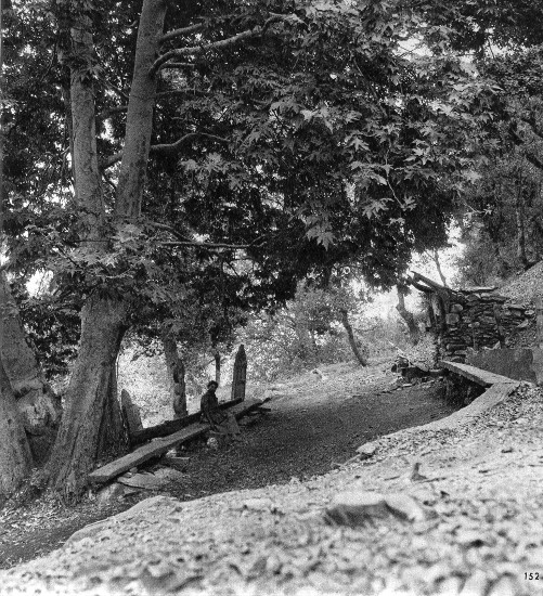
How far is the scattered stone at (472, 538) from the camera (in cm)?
251.1
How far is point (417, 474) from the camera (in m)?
3.976
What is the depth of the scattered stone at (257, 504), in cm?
367.8
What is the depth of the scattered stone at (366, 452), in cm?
641.4
